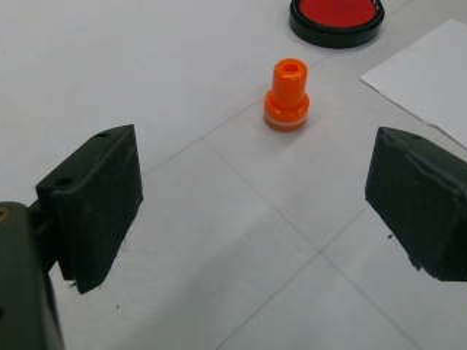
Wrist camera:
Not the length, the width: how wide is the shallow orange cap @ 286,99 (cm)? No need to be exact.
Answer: 2
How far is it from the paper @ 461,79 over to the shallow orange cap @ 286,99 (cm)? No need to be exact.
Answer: 13
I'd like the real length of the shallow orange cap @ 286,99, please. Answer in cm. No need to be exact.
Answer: 4
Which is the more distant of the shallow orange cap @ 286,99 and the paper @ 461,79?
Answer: paper
